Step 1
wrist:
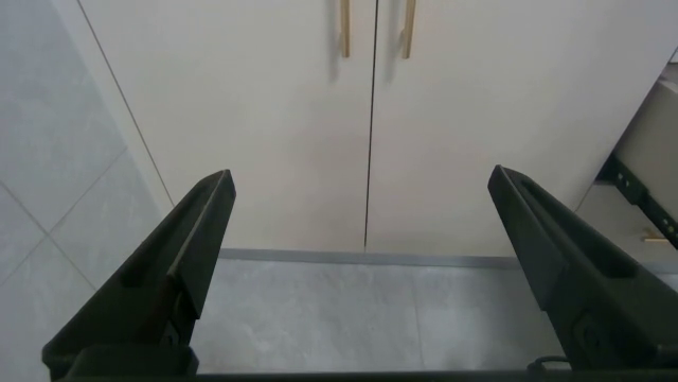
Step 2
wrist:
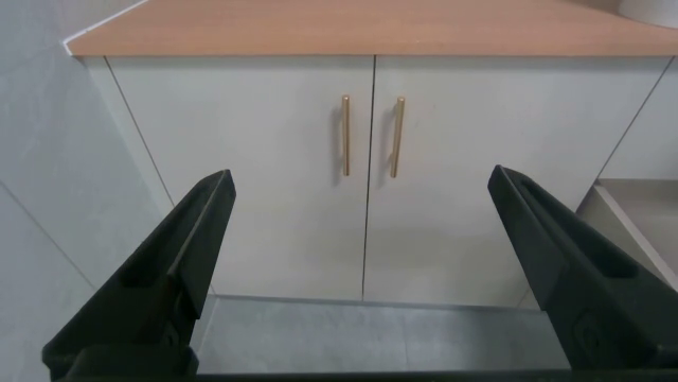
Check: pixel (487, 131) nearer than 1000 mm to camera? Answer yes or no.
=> yes
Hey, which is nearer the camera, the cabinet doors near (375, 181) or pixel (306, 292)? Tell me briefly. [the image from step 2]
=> Closer: the cabinet doors near (375, 181)
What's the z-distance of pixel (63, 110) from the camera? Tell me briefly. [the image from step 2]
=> Maybe 475 mm.
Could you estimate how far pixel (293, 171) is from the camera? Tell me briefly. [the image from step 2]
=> Its depth is about 615 mm.
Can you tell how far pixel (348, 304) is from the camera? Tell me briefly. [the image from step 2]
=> About 1016 mm.
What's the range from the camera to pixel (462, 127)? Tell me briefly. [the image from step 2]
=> About 531 mm.
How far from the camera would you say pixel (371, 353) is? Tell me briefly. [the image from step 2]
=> 919 mm from the camera.
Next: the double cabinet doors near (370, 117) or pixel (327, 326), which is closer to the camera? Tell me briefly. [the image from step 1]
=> The double cabinet doors near (370, 117) is closer.
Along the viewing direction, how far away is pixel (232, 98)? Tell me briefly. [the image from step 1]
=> Looks like 530 mm.
